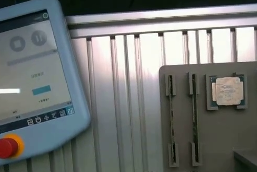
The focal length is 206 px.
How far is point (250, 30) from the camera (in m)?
0.337
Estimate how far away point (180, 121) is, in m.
0.335
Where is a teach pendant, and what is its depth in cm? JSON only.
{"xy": [29, 82], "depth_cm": 31.1}
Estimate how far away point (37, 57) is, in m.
0.310
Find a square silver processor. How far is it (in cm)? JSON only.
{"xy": [228, 91], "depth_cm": 32.0}
